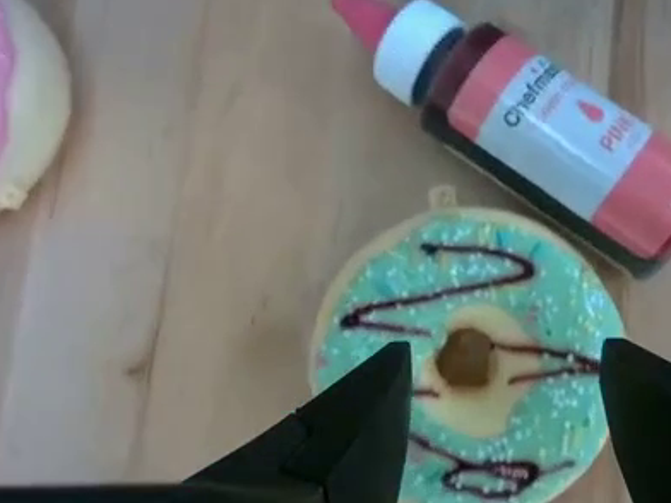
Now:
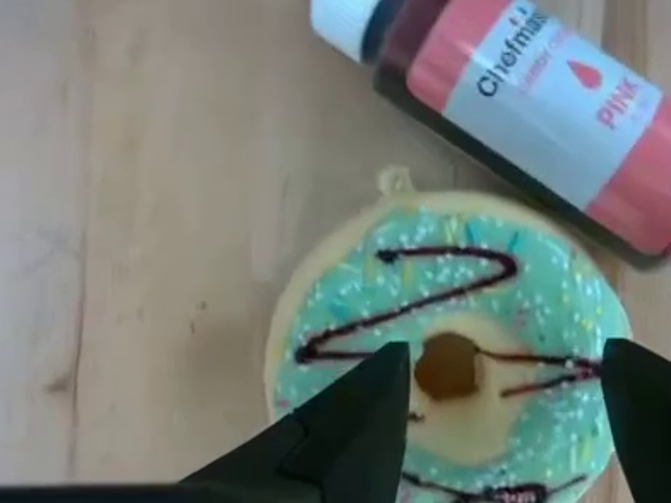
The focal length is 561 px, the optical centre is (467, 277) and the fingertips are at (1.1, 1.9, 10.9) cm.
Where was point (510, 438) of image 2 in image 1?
[512, 418]
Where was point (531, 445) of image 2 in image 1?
[530, 426]
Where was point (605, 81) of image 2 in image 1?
[606, 116]
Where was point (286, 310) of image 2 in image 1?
[338, 292]
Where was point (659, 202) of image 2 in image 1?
[650, 211]
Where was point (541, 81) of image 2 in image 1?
[555, 114]
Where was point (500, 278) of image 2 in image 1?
[519, 278]
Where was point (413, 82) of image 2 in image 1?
[452, 117]
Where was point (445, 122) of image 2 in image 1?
[478, 149]
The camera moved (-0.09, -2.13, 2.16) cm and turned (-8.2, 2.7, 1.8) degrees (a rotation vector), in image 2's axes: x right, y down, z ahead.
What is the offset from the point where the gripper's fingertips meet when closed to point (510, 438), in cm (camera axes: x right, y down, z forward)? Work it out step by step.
Match in image 1: (512, 418)
Lens distortion: small
Without the rotation = (512, 418) rotated by (8.2, -2.7, -1.8) degrees = (488, 334)
Parallax in y = 334 - 438 = -104 px
Pixels from centre = 334 - 277 = 57 px
Depth = (focal length * move down - pixels from centre * move ahead) / parallax = (561 * (-2.13) - 57 * 2.16) / (-104) = (-1194.93 - 123.12) / (-104) = -1318.05 / (-104) = 12.7 cm
Right of the camera = (x - centre x) * depth / focal length = (510 - 467) * 12.7 / 561 = 1.0 cm
Down from the camera = (y - centre y) * depth / focal length = (438 - 277) * 12.7 / 561 = 3.6 cm
From the fingertips = (right, down, depth) - fingertips = (1.0, 3.6, 12.7) - (1.1, 1.9, 10.9) = (-0.1, 1.7, 1.8) cm
Between the fingers? no
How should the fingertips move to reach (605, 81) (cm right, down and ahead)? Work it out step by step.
Match in image 1: (606, 116)
Lens distortion: small
Without the rotation = (606, 116) rotated by (8.2, -2.7, -1.8) degrees = (578, 23)
Parallax in y = 23 - 81 = -58 px
Pixels from centre = 23 - 277 = -254 px
Depth = (focal length * move down - pixels from centre * move ahead) / parallax = (561 * (-2.13) - (-254) * 2.16) / (-58) = (-1194.93 - (-548.64)) / (-58) = -646.29 / (-58) = 11.1 cm
Right of the camera = (x - centre x) * depth / focal length = (605 - 467) * 11.1 / 561 = 2.7 cm
Down from the camera = (y - centre y) * depth / focal length = (81 - 277) * 11.1 / 561 = -3.9 cm
From the fingertips = (right, down, depth) - fingertips = (2.7, -3.9, 11.1) - (1.1, 1.9, 10.9) = (1.6, -5.8, 0.2) cm
Between the fingers? no
